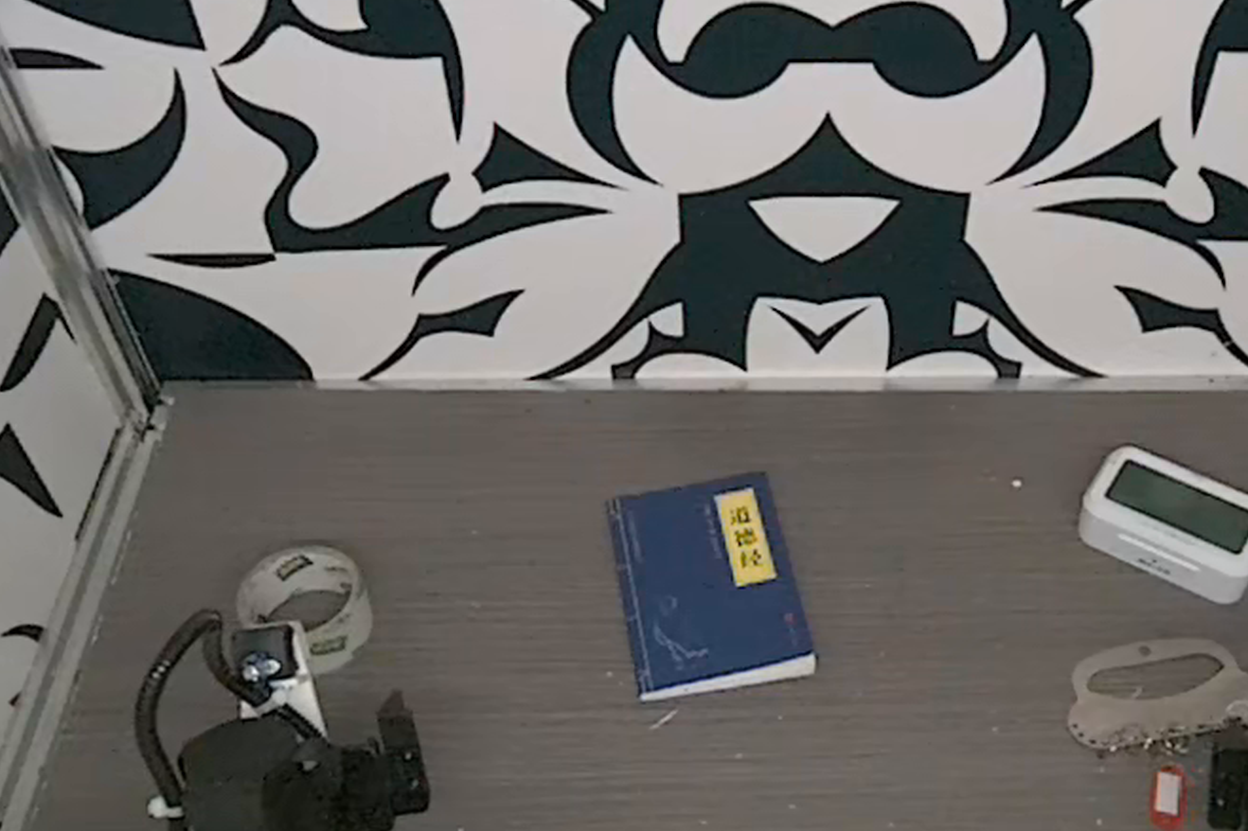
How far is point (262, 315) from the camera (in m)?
1.207
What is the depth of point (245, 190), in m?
1.117
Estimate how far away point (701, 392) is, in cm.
125.6
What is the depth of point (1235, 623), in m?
1.081
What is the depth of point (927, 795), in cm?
98.6
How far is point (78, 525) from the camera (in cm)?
120.0
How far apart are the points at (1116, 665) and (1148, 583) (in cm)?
7.8
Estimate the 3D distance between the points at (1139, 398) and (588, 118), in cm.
52.0
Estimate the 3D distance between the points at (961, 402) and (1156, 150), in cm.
26.3
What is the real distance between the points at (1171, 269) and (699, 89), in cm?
41.9
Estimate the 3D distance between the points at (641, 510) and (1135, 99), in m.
0.487
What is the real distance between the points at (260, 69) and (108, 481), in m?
0.405
